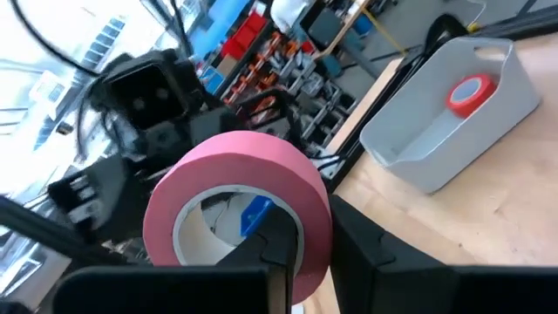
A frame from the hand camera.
Compare the spot at (412, 199) with the spot at (318, 19): which one is closer to the camera? Reply in plain English. Should be the spot at (412, 199).
Estimate the camera's range to the spot at (95, 13). In feet, please. Reply in plain English. That's 10.8 ft.
From where this photo was taken, how far away is the spot at (15, 116), in feet? Reply in plain English. Close to 10.8 ft.
Relative to the camera, is the spot at (330, 31) nearer than the spot at (165, 157)? (yes/no) No
Depth reading at the spot at (146, 144), in feet? Reply in plain English. Maybe 0.7 ft.
